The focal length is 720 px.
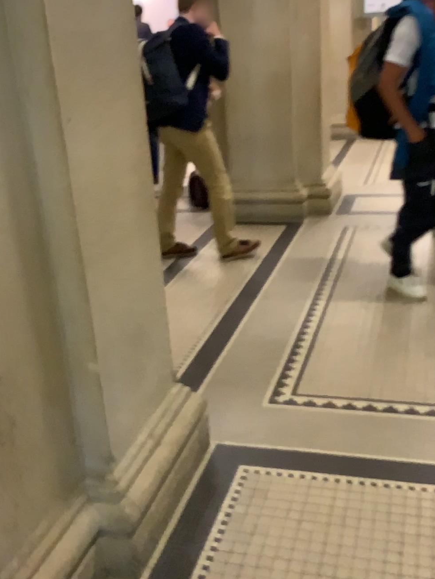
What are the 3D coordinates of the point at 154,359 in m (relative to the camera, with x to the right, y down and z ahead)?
(-0.21, 0.23, 2.35)

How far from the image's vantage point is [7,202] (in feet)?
5.51

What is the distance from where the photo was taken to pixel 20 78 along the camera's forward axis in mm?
1697

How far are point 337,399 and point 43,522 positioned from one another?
1435 millimetres

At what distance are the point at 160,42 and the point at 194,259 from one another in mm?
1374

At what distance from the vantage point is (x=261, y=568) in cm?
204

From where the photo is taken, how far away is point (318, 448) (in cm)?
260

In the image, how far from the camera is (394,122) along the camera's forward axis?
363cm

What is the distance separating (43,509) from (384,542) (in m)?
0.99

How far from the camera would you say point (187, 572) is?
2.05m

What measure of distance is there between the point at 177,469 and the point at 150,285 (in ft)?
2.01

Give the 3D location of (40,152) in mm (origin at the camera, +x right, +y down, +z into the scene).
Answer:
(-427, -332, 1757)

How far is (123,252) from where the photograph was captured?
6.88 ft

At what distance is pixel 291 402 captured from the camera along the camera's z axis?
2.93 metres

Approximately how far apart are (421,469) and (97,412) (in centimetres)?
116

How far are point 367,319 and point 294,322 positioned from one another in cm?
38

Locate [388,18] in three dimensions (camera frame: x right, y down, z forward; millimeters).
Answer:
(839, -1332, 3543)

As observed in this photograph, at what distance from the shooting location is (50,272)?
6.09 feet
